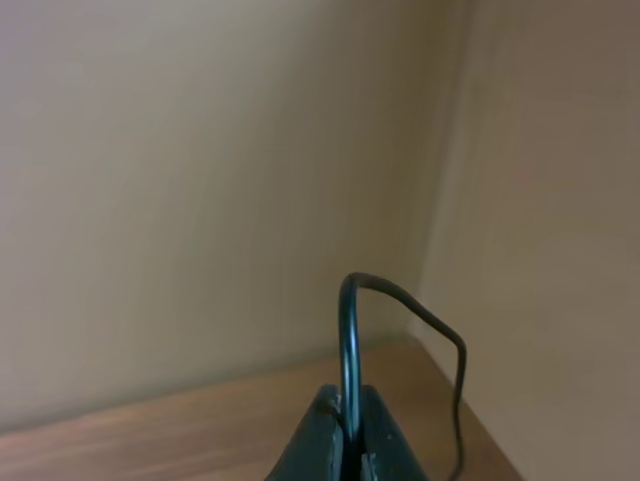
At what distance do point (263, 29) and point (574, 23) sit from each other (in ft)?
0.951

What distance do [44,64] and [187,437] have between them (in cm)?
43.7

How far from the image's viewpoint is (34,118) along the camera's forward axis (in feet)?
1.400

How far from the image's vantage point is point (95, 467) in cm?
54.2

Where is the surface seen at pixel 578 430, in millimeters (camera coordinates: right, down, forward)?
(263, 193, 446)

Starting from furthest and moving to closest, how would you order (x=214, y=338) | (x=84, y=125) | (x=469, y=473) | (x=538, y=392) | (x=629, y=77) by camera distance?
1. (x=214, y=338)
2. (x=469, y=473)
3. (x=538, y=392)
4. (x=84, y=125)
5. (x=629, y=77)

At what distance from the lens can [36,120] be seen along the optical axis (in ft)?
1.406

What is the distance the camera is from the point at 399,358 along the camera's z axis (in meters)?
0.704

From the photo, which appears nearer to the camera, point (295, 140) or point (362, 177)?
point (295, 140)

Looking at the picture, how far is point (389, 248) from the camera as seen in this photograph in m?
0.651

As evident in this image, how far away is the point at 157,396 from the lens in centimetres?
62.9

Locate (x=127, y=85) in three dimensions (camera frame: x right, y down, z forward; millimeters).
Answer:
(-178, -144, 438)

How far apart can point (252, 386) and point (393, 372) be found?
206 millimetres

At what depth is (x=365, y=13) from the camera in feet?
1.557

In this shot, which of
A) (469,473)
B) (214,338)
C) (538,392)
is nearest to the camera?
(538,392)

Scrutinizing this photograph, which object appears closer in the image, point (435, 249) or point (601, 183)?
point (601, 183)

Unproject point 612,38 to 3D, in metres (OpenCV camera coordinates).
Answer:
(0.244, -0.168, 0.362)

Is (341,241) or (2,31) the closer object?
(2,31)

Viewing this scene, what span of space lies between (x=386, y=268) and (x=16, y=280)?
44.9 cm

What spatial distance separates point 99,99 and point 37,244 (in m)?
0.166

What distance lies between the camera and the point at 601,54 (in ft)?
1.225

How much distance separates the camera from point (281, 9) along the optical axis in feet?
1.467

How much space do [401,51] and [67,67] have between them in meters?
0.334
